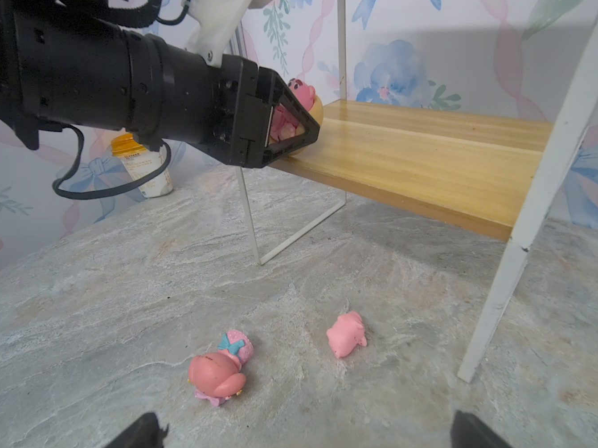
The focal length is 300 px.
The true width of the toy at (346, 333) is 38 mm.
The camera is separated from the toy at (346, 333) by 299 mm.
